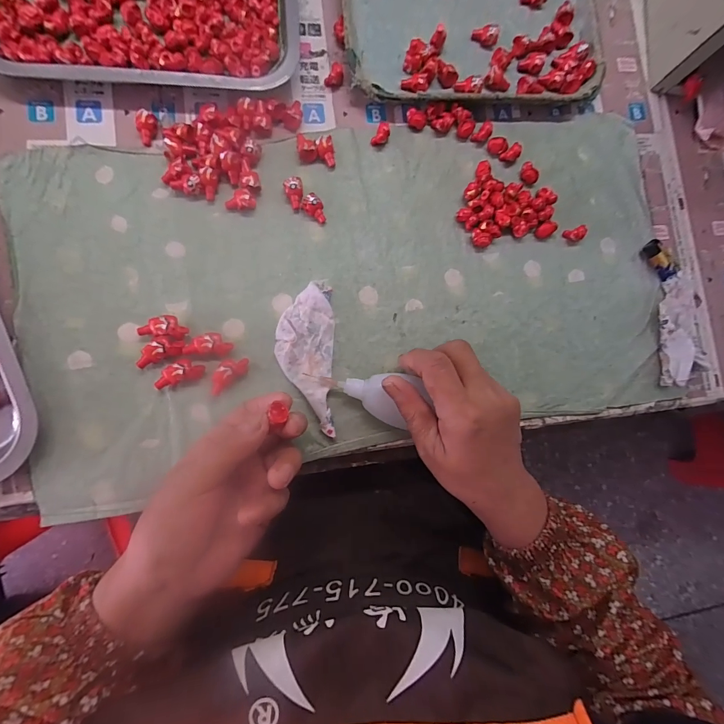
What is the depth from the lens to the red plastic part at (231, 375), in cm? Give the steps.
Opposite edges: (211, 389), (249, 361)
Real size parallel to the image plane ≈ 3.9 cm
Size in pixels = √((249 - 211)² + (389 - 361)²) = 47 px
Focal length ≈ 360 px
Depth = focal length × real size / size in pixels = 360 × 3.9 / 47 = 29.9 cm
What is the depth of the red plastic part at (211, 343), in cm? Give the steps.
Opposite edges: (183, 347), (233, 346)
Real size parallel to the image plane ≈ 4.2 cm
Size in pixels = √((233 - 183)² + (347 - 346)²) = 50 px
Depth = focal length × real size / size in pixels = 360 × 4.2 / 50 = 30.2 cm
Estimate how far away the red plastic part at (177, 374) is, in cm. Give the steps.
Opposite edges: (154, 383), (205, 369)
Real size parallel to the image plane ≈ 4.3 cm
Size in pixels = √((205 - 154)² + (383 - 369)²) = 53 px
Depth = focal length × real size / size in pixels = 360 × 4.3 / 53 = 29.2 cm
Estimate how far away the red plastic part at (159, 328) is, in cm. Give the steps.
Opposite edges: (136, 328), (189, 332)
Real size parallel to the image plane ≈ 4.3 cm
Size in pixels = √((189 - 136)² + (332 - 328)²) = 53 px
Depth = focal length × real size / size in pixels = 360 × 4.3 / 53 = 29.2 cm
